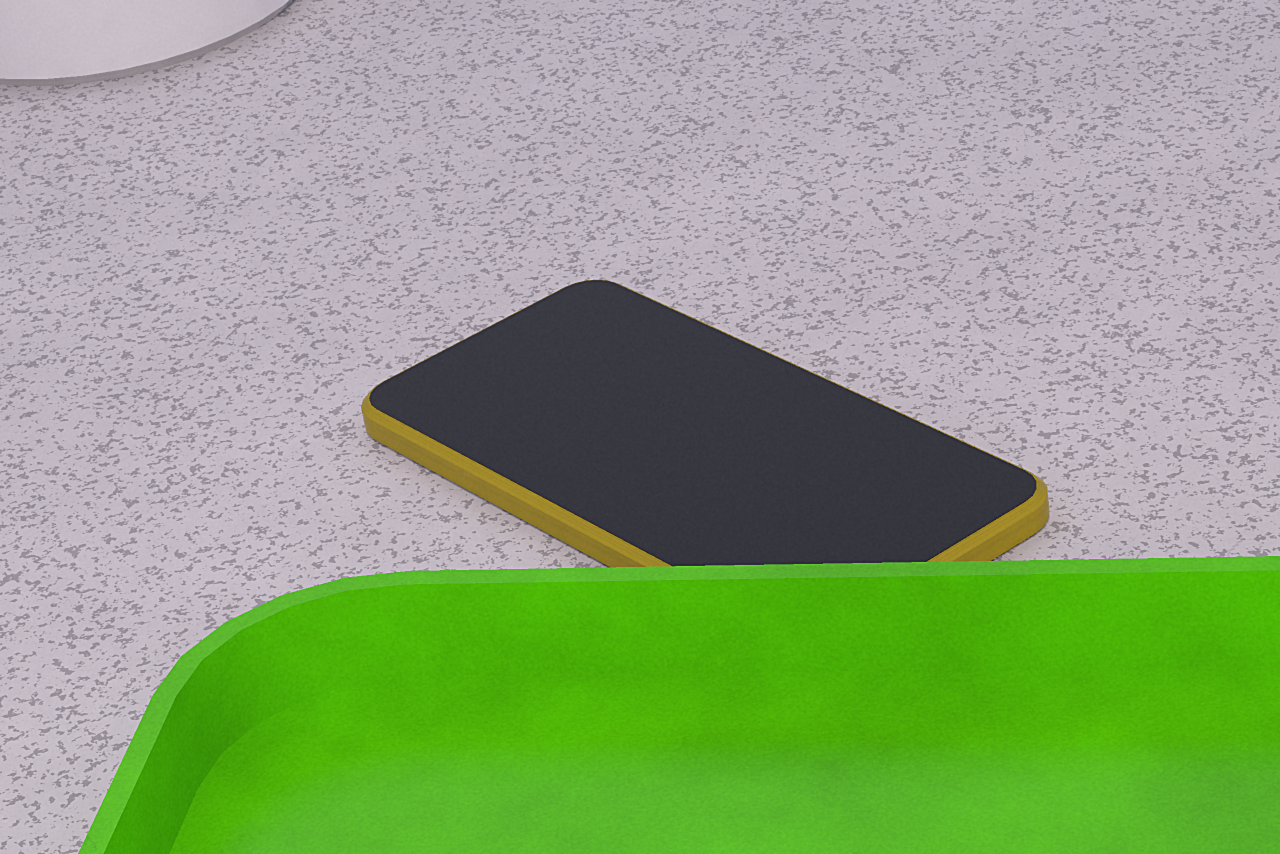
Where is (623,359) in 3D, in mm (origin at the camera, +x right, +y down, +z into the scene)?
(-4, -14, 798)

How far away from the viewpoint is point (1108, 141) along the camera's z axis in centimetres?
87.2

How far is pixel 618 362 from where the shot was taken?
797 mm

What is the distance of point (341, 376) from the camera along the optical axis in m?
0.824

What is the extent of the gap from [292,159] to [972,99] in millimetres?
166

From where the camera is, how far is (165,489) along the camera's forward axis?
0.793 m

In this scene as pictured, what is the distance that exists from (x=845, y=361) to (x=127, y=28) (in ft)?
0.839

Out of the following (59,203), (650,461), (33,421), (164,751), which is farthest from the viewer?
(59,203)

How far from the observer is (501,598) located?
0.702m

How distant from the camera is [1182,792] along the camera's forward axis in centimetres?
65.3

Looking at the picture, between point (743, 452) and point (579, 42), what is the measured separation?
22.7cm

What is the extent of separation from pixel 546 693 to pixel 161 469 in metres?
0.134

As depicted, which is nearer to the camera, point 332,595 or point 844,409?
point 332,595

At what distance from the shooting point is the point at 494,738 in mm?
694

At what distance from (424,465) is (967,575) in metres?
0.147

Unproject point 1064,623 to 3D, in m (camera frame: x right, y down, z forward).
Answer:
(0.077, 0.036, 0.684)

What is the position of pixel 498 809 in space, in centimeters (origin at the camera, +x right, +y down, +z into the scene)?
(-2.5, 6.9, 67.5)

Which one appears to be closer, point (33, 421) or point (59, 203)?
point (33, 421)

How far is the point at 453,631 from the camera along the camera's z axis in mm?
708

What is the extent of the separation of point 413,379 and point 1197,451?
0.168m

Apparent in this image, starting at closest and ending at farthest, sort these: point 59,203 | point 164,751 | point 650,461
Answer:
point 164,751 < point 650,461 < point 59,203

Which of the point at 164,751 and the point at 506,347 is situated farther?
the point at 506,347

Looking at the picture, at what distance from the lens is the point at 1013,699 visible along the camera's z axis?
0.683 meters
